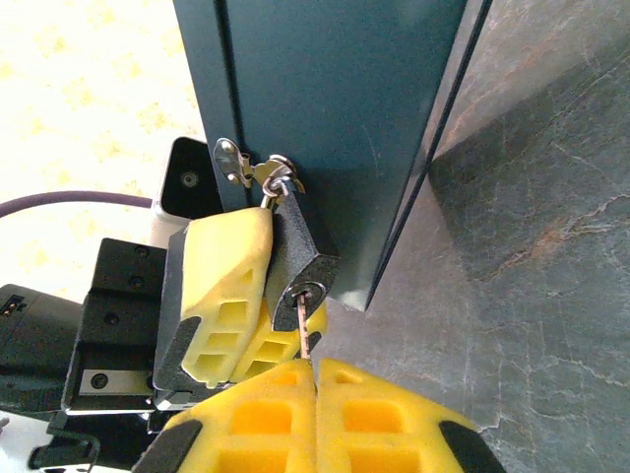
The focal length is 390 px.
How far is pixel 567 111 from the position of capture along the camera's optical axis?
0.527ft

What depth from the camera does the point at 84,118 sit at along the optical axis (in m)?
0.655

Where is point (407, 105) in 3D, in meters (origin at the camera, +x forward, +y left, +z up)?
(0.091, -0.021, 0.030)

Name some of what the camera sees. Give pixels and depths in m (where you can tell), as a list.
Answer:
- shackle [285, 194]: 0.123 m
- box [325, 99]: 0.104 m
- key [306, 334]
- small silvery latch [233, 163]: 0.147 m
- padlock [300, 257]: 0.102 m
- grey marbled table [551, 246]: 0.151 m

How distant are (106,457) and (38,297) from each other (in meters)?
0.102

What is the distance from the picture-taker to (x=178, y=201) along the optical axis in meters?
0.187

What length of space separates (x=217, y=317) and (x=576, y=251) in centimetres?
12.9

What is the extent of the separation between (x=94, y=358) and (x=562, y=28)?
24.5 cm

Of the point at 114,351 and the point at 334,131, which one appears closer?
the point at 334,131

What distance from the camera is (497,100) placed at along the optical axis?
0.208 metres

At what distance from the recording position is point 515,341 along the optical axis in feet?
0.512

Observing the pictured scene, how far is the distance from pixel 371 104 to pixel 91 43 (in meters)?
0.745

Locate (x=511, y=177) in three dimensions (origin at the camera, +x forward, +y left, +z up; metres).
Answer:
(0.183, -0.092, 0.026)

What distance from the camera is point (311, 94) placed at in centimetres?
10.5

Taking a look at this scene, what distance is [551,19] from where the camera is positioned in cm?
18.4

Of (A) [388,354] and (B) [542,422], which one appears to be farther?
(A) [388,354]

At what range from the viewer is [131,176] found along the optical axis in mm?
678

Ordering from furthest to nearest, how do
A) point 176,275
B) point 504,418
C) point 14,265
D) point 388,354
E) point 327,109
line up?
1. point 14,265
2. point 388,354
3. point 504,418
4. point 176,275
5. point 327,109
